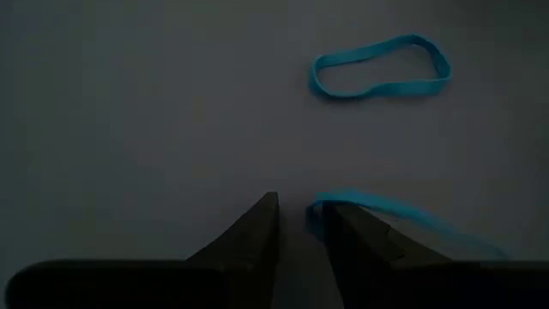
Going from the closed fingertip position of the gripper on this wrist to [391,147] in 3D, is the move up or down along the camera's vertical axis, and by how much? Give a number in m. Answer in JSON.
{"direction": "up", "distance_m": 0.022}

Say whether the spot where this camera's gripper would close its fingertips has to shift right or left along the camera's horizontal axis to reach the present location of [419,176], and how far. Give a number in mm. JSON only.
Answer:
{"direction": "right", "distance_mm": 50}

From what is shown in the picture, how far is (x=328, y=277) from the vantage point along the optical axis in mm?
101

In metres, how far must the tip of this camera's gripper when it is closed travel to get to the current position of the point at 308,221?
0.007

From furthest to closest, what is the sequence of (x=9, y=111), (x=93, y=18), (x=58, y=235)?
(x=93, y=18)
(x=9, y=111)
(x=58, y=235)

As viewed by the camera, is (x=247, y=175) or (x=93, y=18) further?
(x=93, y=18)

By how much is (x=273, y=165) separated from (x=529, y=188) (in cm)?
10.9

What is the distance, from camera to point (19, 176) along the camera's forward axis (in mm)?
115

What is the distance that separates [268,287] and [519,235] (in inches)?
4.07

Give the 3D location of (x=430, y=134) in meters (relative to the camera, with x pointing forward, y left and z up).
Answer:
(0.127, -0.071, 0.010)

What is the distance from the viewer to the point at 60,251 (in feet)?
0.338

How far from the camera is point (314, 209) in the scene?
11.2 cm

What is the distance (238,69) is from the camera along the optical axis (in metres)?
0.141

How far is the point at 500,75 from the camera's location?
0.142 metres

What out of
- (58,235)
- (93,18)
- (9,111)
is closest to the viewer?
(58,235)

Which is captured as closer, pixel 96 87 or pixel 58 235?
pixel 58 235

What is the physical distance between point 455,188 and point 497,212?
18 mm

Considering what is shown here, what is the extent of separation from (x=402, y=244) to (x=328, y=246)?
35mm

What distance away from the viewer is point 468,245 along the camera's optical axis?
106mm

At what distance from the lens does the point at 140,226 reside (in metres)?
0.108

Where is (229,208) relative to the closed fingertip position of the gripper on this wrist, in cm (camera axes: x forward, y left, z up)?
(0.2, 2.9, -0.2)

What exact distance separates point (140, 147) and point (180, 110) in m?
0.024

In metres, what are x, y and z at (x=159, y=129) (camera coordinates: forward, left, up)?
(0.126, 0.053, 0.012)

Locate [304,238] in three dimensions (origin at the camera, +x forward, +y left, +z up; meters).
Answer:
(0.107, -0.011, -0.031)

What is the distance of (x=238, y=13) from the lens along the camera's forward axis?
0.158 metres

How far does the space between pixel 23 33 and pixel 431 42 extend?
21.6 cm

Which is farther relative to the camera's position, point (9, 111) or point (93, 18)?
point (93, 18)
